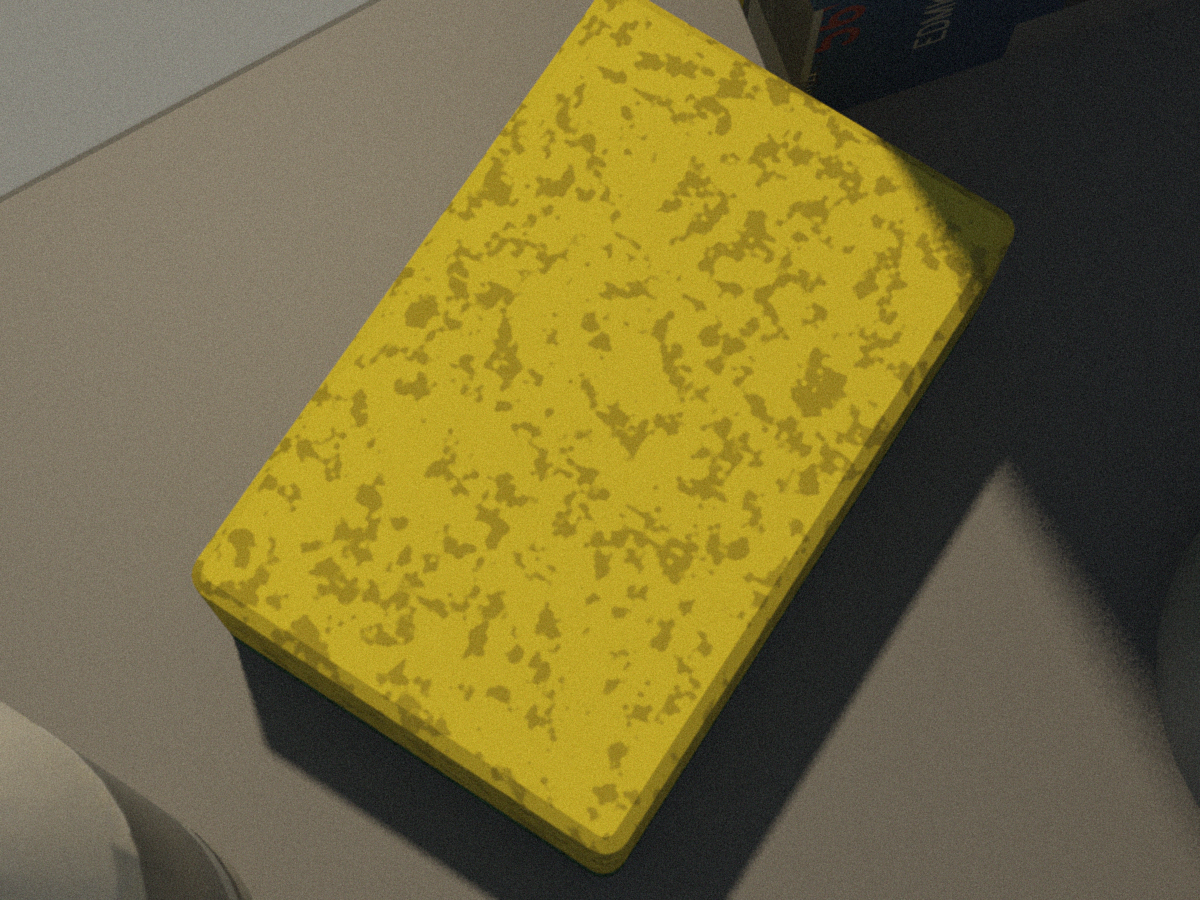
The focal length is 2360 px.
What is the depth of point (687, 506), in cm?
32.9
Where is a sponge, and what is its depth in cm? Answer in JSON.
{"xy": [604, 427], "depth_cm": 33.2}
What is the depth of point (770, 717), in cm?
36.1
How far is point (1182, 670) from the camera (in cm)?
34.7
